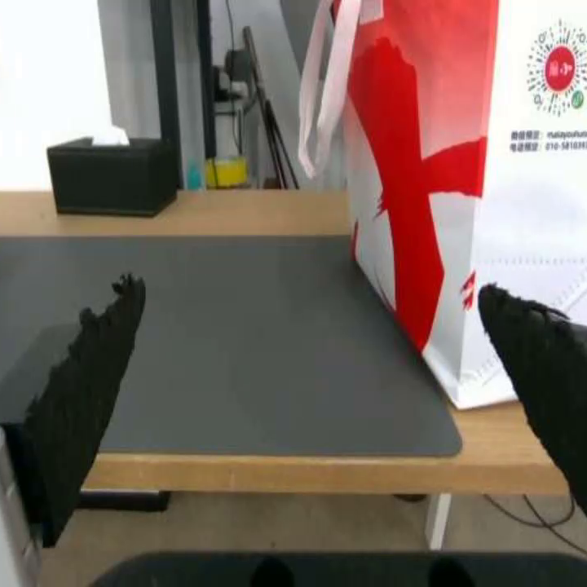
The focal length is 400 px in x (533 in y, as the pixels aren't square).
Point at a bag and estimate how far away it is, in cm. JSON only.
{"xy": [505, 121], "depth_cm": 26.8}
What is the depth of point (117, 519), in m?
1.269
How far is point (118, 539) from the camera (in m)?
1.216
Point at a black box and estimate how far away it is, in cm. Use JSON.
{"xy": [120, 180], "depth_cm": 71.8}
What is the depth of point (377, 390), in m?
0.351
